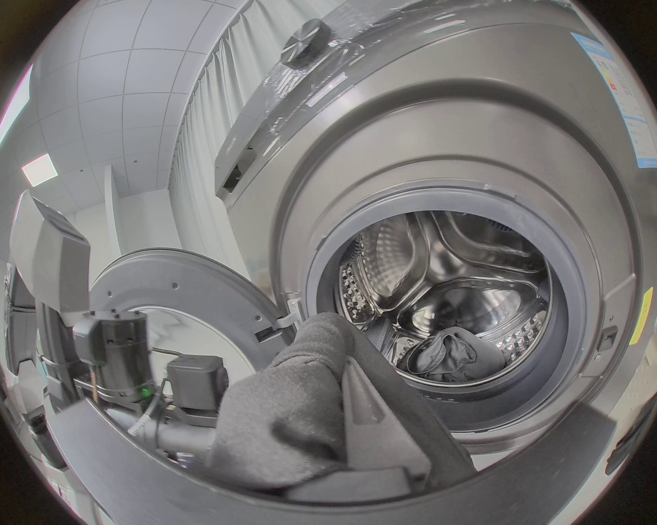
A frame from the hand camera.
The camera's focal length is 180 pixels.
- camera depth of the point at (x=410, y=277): 43.2 centimeters
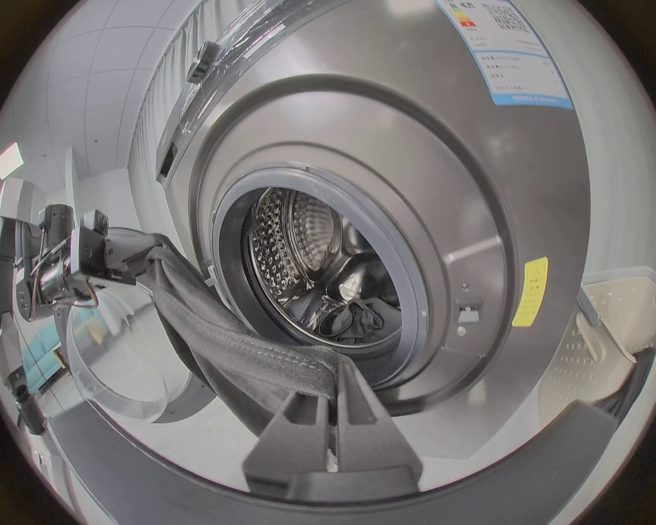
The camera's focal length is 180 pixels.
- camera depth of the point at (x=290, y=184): 14.4 centimeters
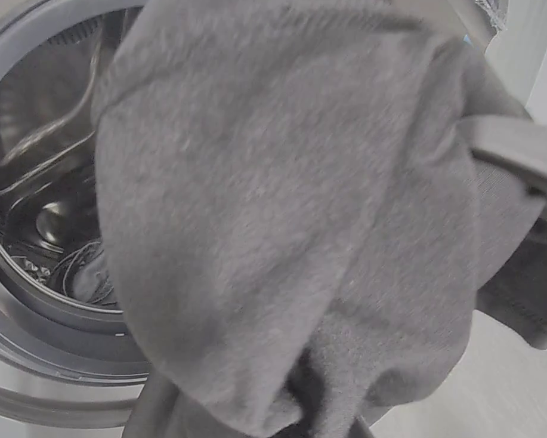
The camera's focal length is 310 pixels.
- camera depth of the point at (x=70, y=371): 21.8 centimeters
